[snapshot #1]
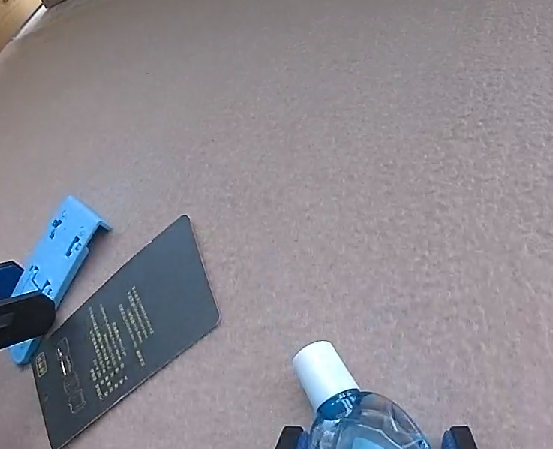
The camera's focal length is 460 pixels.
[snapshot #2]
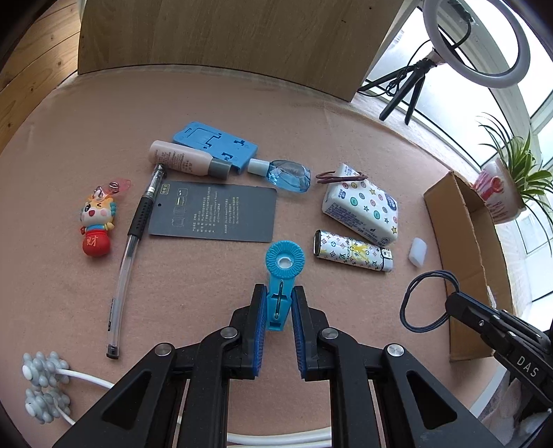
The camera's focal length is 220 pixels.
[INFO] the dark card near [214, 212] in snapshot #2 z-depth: 15.8 cm.
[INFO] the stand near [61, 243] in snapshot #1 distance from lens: 20.1 cm.
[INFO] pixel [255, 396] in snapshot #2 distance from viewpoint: 10.6 cm.
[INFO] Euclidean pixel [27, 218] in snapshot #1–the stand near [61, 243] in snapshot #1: 6.1 cm.
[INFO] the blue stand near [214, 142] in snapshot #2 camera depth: 18.5 cm.
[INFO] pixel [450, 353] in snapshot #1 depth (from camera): 12.3 cm.
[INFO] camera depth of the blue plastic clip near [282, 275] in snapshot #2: 11.5 cm.
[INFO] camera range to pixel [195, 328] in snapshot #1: 15.9 cm.
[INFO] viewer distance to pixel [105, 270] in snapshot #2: 11.2 cm.
